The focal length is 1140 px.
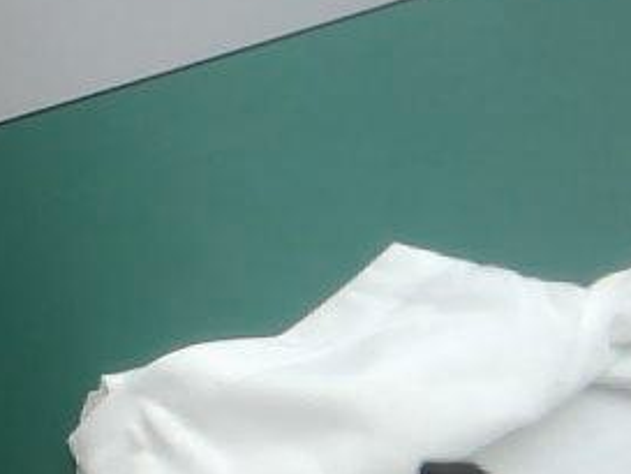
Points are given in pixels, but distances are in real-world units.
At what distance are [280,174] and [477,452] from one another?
0.484 ft

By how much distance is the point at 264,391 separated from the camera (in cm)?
43.0

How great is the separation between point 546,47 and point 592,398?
17.2 centimetres

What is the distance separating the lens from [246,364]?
43.8 centimetres

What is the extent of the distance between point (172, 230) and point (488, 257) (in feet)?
0.44

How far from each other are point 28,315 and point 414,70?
210 mm

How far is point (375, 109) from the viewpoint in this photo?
529 millimetres

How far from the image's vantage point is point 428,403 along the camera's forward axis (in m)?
0.43

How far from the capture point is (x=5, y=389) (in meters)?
0.46

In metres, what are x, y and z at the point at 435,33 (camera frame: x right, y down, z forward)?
(0.055, -0.096, 0.550)

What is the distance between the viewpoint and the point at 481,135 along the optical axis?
52.3 cm

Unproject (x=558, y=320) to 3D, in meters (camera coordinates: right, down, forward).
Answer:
(0.092, 0.032, 0.456)

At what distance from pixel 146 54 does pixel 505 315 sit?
214mm

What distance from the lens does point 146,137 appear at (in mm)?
521

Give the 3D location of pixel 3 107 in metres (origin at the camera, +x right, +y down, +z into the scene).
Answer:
(-0.148, -0.062, 0.530)

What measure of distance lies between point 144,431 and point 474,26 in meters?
0.25

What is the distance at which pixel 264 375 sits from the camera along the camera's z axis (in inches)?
17.06

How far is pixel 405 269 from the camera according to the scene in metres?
0.47
